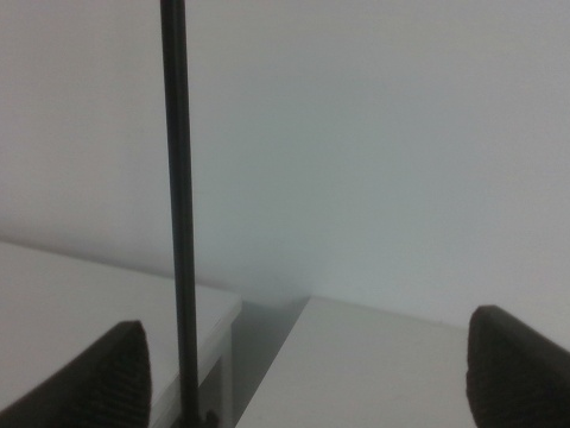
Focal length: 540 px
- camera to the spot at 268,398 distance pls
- 54.4 centimeters
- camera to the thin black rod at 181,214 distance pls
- 44.6 centimeters
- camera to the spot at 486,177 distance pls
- 58.3 centimeters
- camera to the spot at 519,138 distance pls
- 55.6 centimeters
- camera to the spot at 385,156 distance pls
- 60.7 centimeters
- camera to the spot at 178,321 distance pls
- 51.0 centimeters
